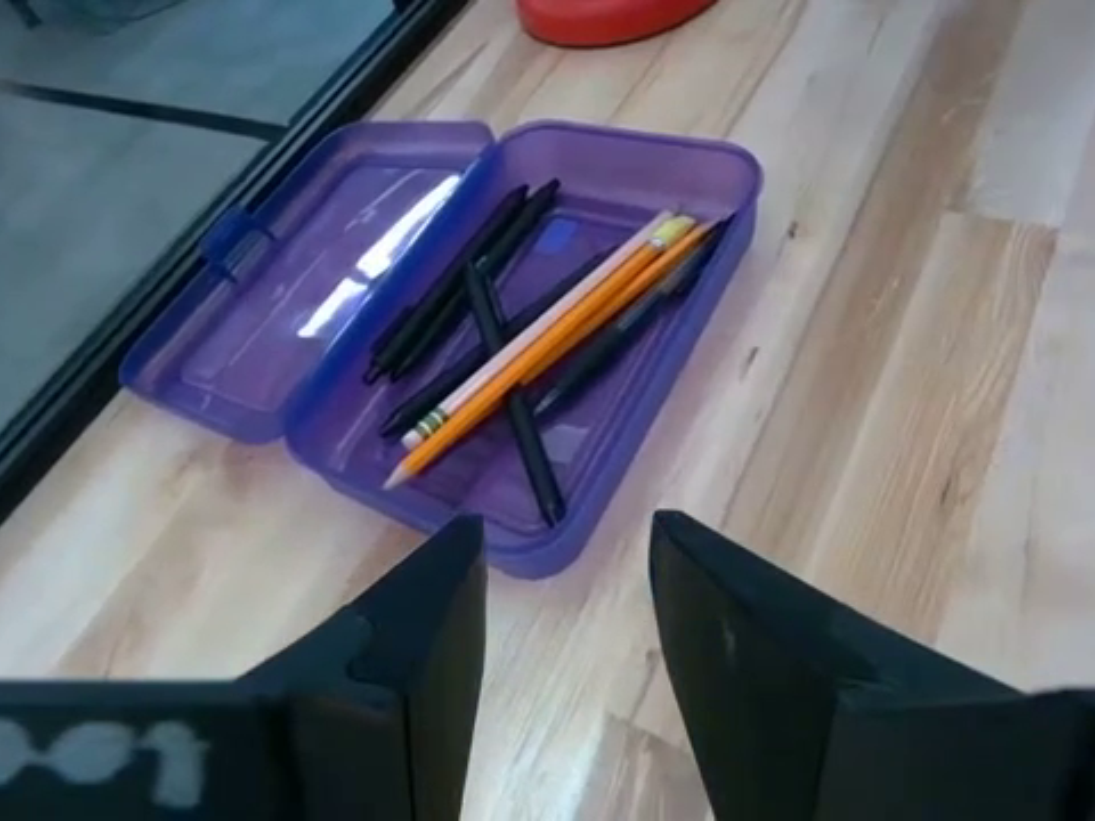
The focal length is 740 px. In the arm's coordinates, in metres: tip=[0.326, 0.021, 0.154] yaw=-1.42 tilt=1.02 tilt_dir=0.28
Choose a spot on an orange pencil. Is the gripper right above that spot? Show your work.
Orange pencil: at (667, 226)
Where the gripper would land: (648, 777)
Offset right in the image ≈ 0.038 m
Offset up in the image ≈ 0.234 m
Image right, in the arm's axes = (cos(yaw), sin(yaw)) = (cos(-1.42), sin(-1.42)) = (0.150, -0.989)
Image up, in the arm's axes = (-sin(yaw), cos(yaw)) = (0.989, 0.150)
Move = offset right × image right + offset up × image up = 0.038 × (0.150, -0.989) + 0.234 × (0.989, 0.150) = (0.237, -0.002) m
Goal = tip + move = (0.326, 0.021) + (0.237, -0.002) = (0.563, 0.019) m
Distance to move = √(0.237² + (-0.002)²) = 0.237 m
Lined up (within 0.02 m)? 0.237 ≥ 0.02, so no
